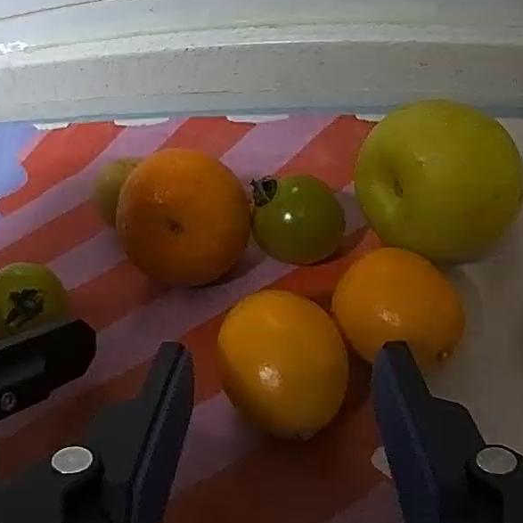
Input: Where the orange fruit near (281, 349) is the reference, is the green apple near (440, 168) right or left of it in the photo?
Output: right
Input: In the image, should the green apple near (440, 168) move up or down to reach the orange fruit near (281, 349)?
Output: down
Input: Quick one: the orange fruit near (281, 349) narrower than 7 cm?
Output: Yes.
